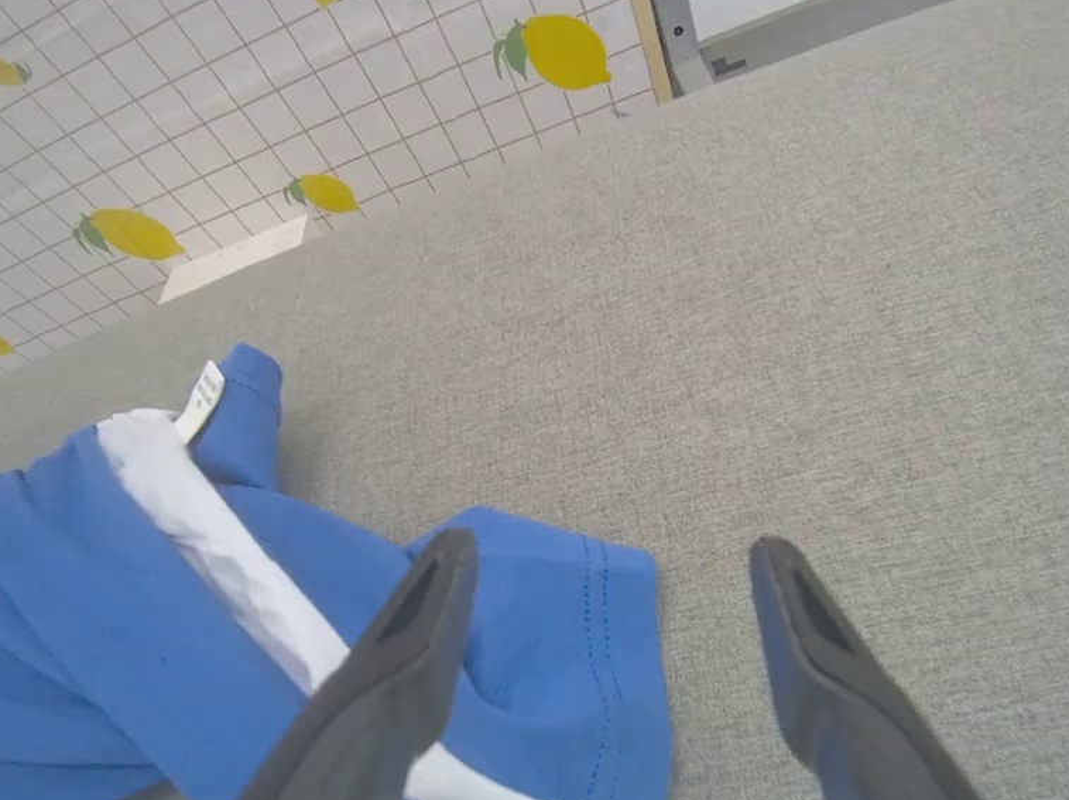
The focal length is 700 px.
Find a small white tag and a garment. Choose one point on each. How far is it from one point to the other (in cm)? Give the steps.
Small white tag: pixel (208, 390), depth ~ 23.8 cm
Garment: pixel (100, 629), depth ~ 19.0 cm
Difference across the image ~ 7.3 cm
Depth difference = 23.8 - 19.0 = 4.8 cm
Straight-line distance = sqrt(difference across the image**2 + depth difference**2) = sqrt(7.3**2 + 4.8**2) = 8.7 cm
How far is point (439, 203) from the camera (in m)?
0.371
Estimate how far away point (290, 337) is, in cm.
32.8
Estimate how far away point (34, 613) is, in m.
0.193
